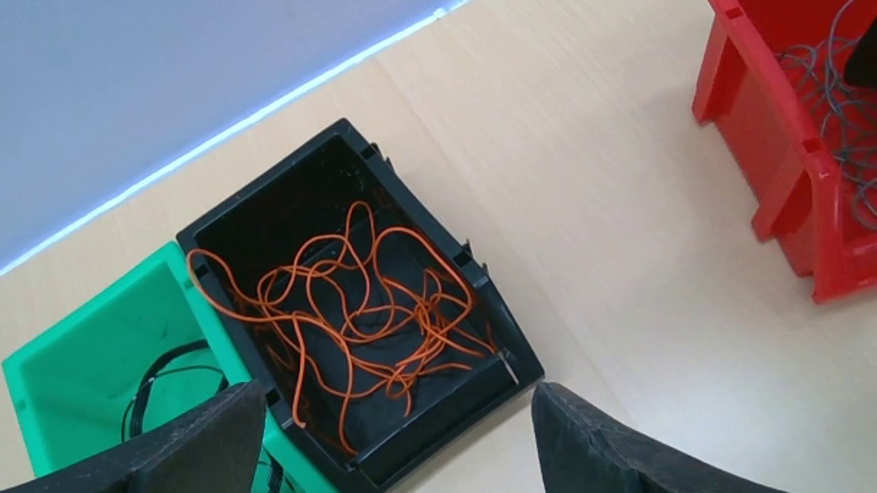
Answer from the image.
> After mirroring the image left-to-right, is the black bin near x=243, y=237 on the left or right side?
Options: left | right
right
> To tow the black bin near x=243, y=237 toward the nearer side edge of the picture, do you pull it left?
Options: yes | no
yes
